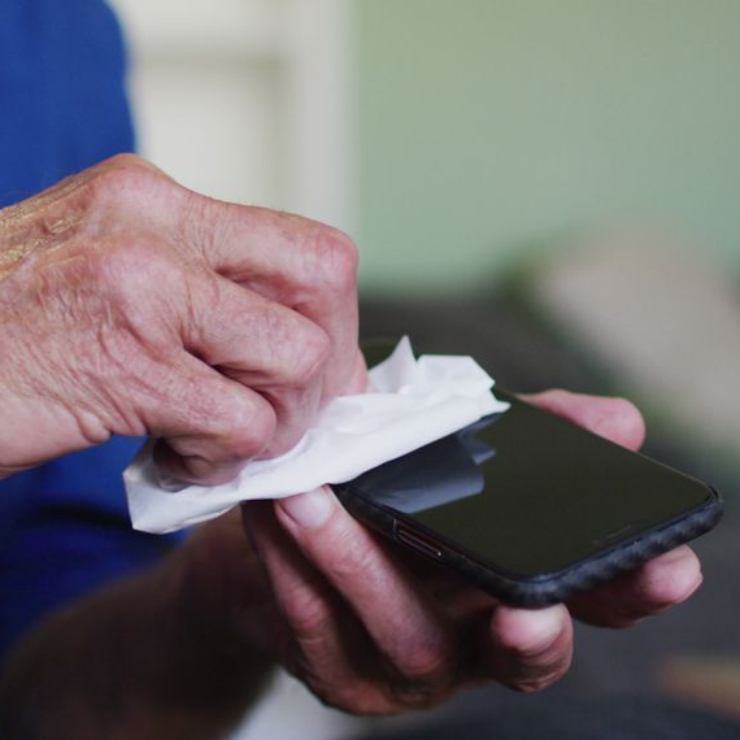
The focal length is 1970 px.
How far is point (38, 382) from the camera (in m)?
0.448
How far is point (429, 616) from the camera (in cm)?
50.1
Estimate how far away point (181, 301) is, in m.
0.444
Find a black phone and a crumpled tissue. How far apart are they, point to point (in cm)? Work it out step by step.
Black phone: at (531, 505), depth ≈ 48.7 cm
Crumpled tissue: at (331, 440), depth ≈ 49.1 cm
Difference across the image ≈ 5.2 cm
Depth difference = 49.1 - 48.7 = 0.4 cm
Straight-line distance = sqrt(difference across the image^2 + depth difference^2) = sqrt(5.2^2 + 0.4^2) = 5.2 cm
